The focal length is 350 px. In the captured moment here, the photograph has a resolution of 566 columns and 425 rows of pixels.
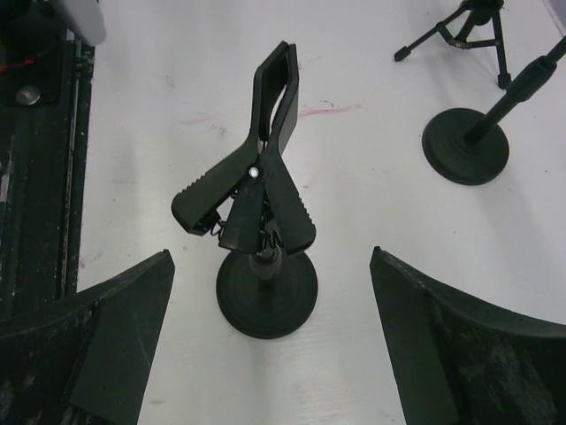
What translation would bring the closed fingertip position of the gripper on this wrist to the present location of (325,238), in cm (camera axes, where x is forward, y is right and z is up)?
(25.5, 5.3, -0.8)

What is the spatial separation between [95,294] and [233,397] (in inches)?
11.52

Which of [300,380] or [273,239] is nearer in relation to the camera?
[273,239]

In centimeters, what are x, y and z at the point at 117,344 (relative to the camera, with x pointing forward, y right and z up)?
(10.0, -4.9, -3.8)

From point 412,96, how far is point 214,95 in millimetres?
273

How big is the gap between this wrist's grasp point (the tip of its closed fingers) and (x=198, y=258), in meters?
0.26

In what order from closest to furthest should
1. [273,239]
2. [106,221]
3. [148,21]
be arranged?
1. [273,239]
2. [106,221]
3. [148,21]

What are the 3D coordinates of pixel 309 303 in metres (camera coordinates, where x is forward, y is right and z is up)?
(0.369, 0.025, -0.094)

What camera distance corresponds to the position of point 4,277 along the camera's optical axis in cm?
37.3

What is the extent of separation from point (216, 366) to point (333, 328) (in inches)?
5.03

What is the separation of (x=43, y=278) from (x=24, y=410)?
37.6 centimetres

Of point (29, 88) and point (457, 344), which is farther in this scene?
point (29, 88)

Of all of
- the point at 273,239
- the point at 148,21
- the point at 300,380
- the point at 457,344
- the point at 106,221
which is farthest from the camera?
the point at 148,21

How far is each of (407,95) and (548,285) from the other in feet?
0.97

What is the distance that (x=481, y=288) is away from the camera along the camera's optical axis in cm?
39.1

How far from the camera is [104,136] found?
1.438 feet

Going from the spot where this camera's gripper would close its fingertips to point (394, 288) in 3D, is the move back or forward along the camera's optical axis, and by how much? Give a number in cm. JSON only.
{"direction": "back", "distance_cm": 3.0}

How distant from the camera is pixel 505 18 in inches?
21.39

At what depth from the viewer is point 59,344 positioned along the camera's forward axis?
7.5cm

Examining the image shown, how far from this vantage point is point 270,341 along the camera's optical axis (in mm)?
363

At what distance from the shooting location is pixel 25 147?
427 mm

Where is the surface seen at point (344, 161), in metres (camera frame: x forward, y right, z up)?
(0.441, 0.075, 0.067)

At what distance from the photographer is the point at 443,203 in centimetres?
42.6

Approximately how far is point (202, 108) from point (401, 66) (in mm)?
290

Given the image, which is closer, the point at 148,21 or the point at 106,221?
the point at 106,221

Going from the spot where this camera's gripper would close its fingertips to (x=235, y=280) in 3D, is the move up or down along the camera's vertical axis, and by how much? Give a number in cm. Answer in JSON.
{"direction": "down", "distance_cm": 5.1}

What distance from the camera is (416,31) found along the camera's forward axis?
52.5 centimetres
